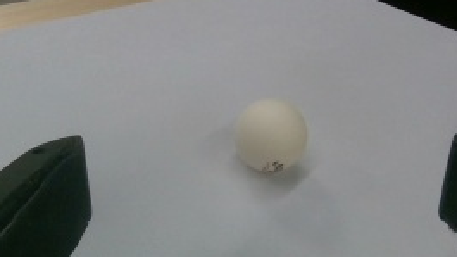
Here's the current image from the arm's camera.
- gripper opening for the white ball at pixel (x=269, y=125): 0.036 metres
